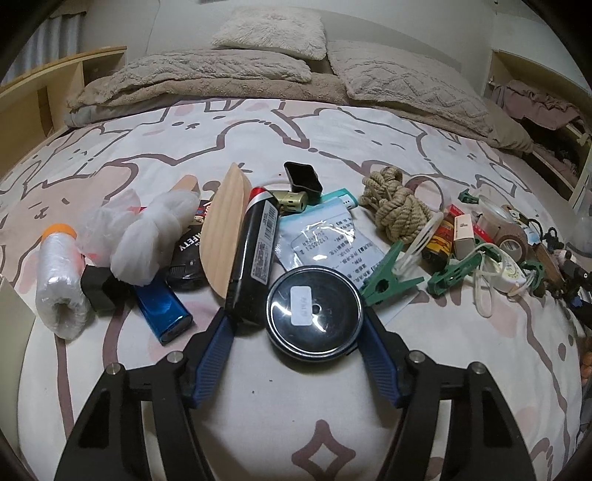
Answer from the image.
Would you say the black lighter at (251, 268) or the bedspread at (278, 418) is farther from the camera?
The black lighter is the more distant one.
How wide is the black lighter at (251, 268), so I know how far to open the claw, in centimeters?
Around 1.9 centimetres, I'd say.
